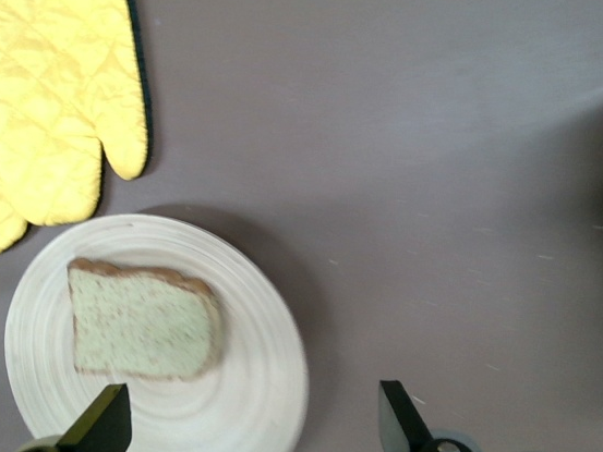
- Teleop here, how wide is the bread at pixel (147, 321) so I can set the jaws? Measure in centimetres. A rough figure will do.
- 14 centimetres, roughly.
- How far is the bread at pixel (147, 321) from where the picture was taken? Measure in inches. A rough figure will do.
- That's 16 inches.
